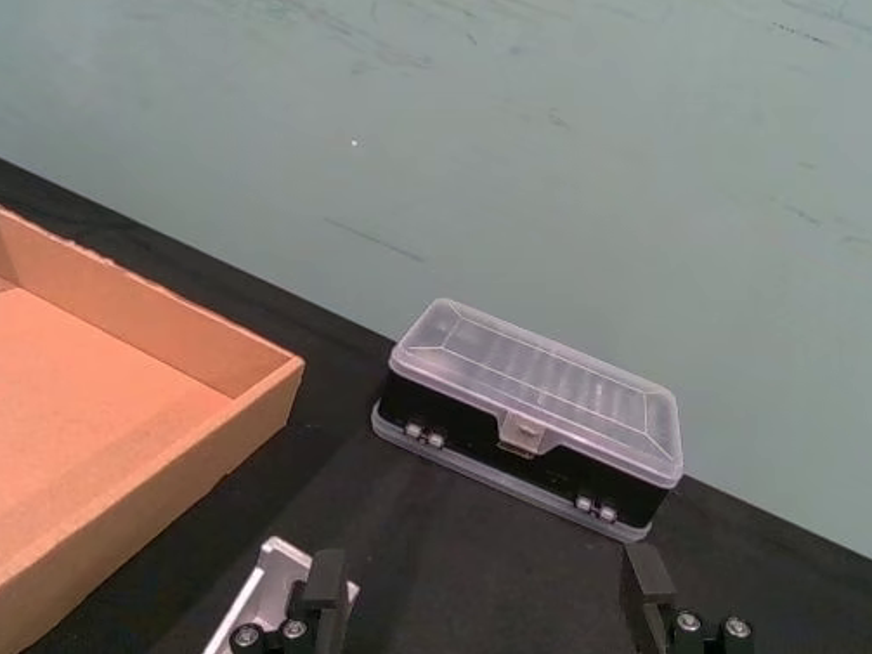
the box at [494, 401] max extent: 5.9 inches
estimated depth of the box at [494, 401]: 13.3 inches
